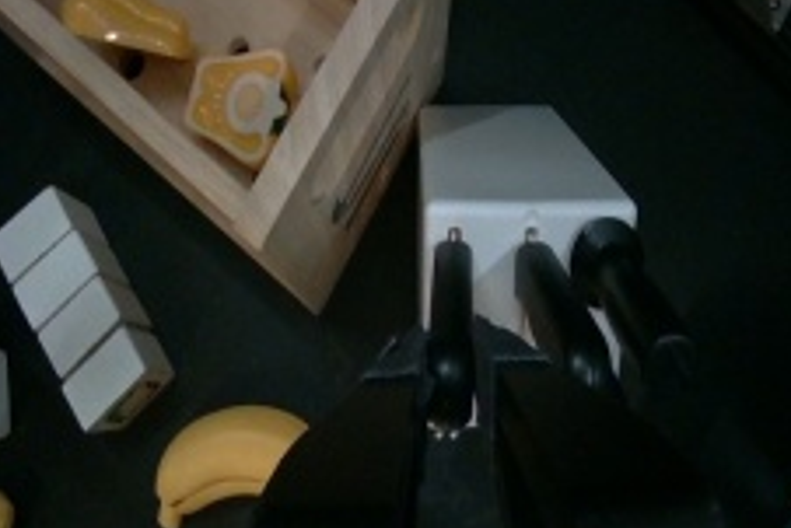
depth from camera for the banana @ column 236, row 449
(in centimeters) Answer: The depth is 26.1 cm.
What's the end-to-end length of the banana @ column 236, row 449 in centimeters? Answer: My estimate is 7.5 cm.
